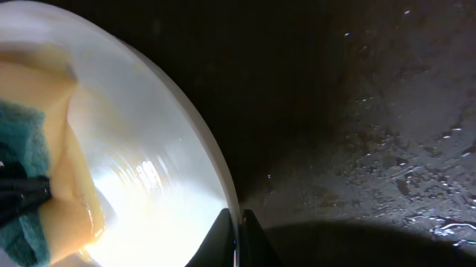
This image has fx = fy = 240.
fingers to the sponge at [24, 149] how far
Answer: The separation between the fingertips and the sponge at [24, 149] measures 12.6cm.
